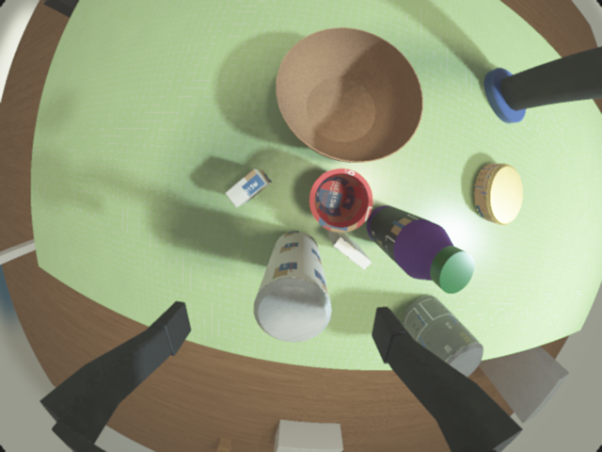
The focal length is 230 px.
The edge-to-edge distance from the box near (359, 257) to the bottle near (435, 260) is 16 mm.
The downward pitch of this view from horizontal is 78 deg.
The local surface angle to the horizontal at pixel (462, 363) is 0 deg.
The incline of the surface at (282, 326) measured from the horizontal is 0 deg.
